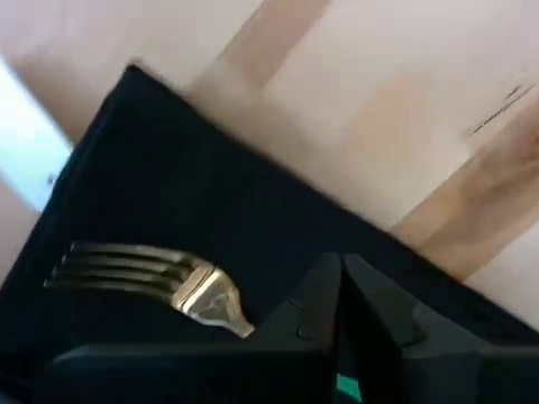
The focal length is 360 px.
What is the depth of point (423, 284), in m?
0.161
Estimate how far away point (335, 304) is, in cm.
7.2
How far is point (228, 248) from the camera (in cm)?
14.8
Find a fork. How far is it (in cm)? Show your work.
Position in the image: (153, 282)
Opposite edges: (63, 256), (241, 301)
Size in pixels = sqrt((241 - 63)^2 + (301 - 256)^2) = 184 px
Physical size: about 7.2 cm
Distance from the camera = focal length * physical size / size in pixels = 360 * 7.2 / 184 = 14.1 cm
